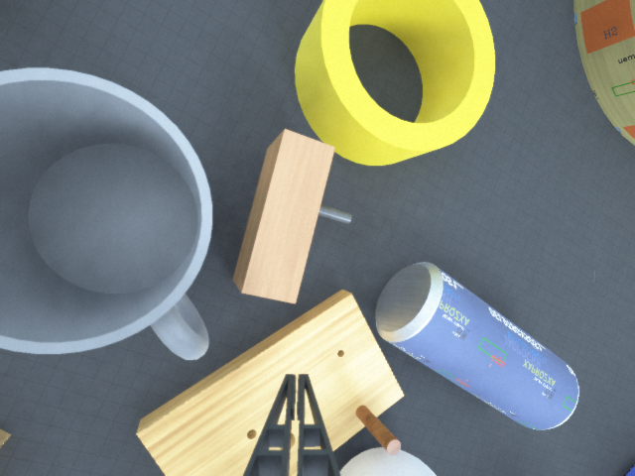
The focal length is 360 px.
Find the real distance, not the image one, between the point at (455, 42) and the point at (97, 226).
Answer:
around 0.22 meters
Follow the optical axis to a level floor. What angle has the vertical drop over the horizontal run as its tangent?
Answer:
around 71 degrees
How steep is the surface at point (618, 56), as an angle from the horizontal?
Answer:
around 83 degrees
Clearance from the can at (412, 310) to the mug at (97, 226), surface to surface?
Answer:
around 0.10 meters
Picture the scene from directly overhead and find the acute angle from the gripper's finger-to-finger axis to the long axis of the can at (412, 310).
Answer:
around 34 degrees
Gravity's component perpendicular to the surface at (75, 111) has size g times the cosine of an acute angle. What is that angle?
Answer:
around 89 degrees
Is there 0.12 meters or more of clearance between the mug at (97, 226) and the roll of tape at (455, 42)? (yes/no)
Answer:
no
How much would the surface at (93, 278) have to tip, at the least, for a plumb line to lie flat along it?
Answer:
around 90 degrees
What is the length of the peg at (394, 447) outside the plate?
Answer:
around 0.04 meters
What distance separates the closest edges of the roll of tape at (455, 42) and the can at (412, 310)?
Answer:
around 0.06 meters
